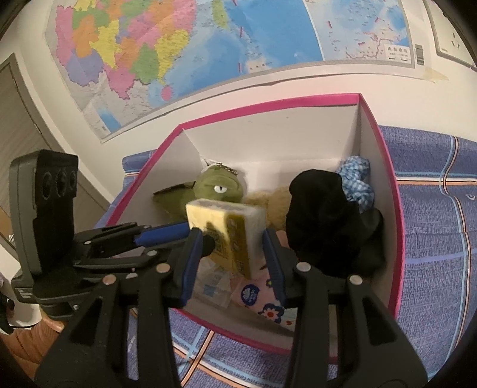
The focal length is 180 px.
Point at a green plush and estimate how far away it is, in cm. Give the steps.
Pixel: (219, 184)
Edges: (160, 206), (238, 179)
Size in the image = √((238 - 160)² + (206 - 179)²) = 83 px
True size ≈ 11.2 cm
Depth = focal length × true size / size in the image = 180 × 11.2 / 83 = 24.3 cm
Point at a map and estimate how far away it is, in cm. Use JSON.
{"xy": [126, 58], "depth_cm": 25.2}
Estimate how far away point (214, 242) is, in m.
0.125
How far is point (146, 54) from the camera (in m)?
0.236
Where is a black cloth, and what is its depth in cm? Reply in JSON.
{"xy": [328, 235], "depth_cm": 11.6}
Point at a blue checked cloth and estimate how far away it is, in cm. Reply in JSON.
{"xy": [355, 169], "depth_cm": 15.5}
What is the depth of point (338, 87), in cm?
17.2
